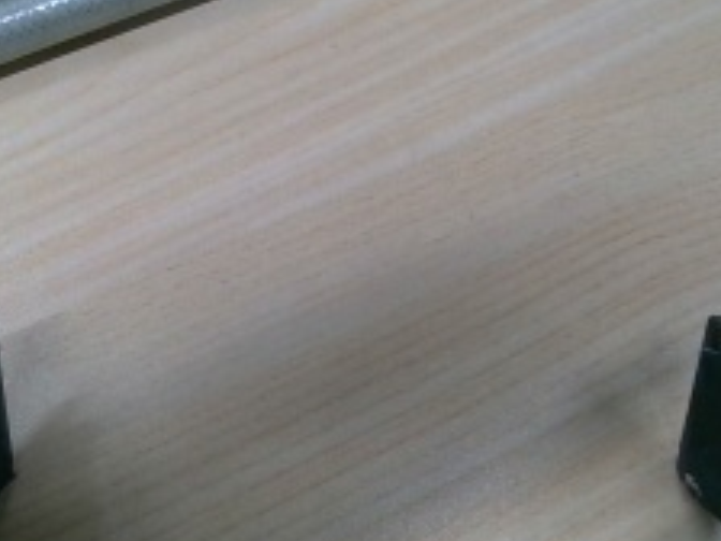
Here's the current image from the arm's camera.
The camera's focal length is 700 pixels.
Input: What's the distance from my viewpoint to pixel 645,268 (cm)? Spell it out.
Output: Twelve centimetres
Input: What's the distance from my viewpoint to pixel 181,104 (cm)? Spell it out.
Output: Thirteen centimetres
Input: What's the distance from my viewpoint to pixel 384,513 (cm)? Spell it out.
Output: Ten centimetres
Input: What's the distance from my viewpoint to pixel 101,494 (cm)? Spell it out.
Output: Nine centimetres
Input: What's the distance from my viewpoint to pixel 239,175 (cm)? Spell it out.
Output: Twelve centimetres
Input: What's the distance from my viewpoint to pixel 317,529 (cm)? Spell it out.
Output: Ten centimetres
Input: From the camera, how far is pixel 46,323 (cm)? Spell it out.
Output: Eleven centimetres
Input: what's the real distance pixel 317,529 to pixel 645,268
Use cm. Spell it out.
Output: Seven centimetres
